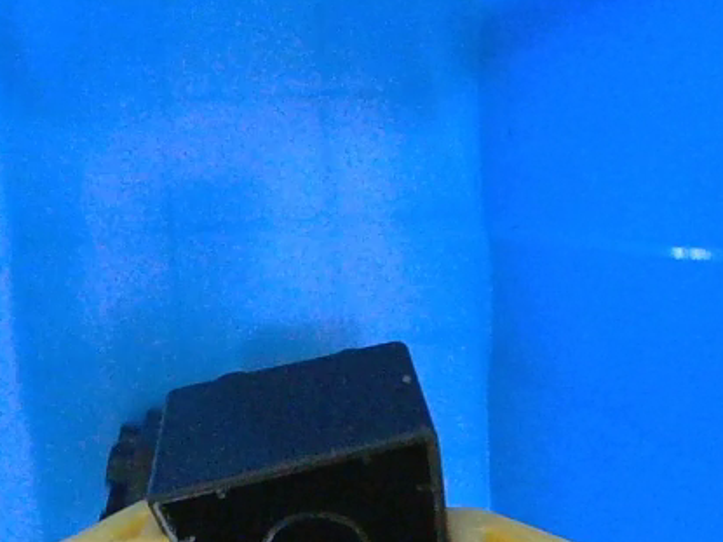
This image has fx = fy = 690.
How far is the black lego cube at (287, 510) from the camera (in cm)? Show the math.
Real span ≈ 3.2 cm
Endpoints: (166, 532), (441, 483)
Span in the image = √((441 − 166)² + (532 − 483)²) = 279 px
Distance from the camera = focal length × real span / span in the image = 690 × 3.2 / 279 = 7.9 cm
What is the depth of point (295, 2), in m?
0.174
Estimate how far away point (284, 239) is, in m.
0.181
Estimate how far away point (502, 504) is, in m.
0.190
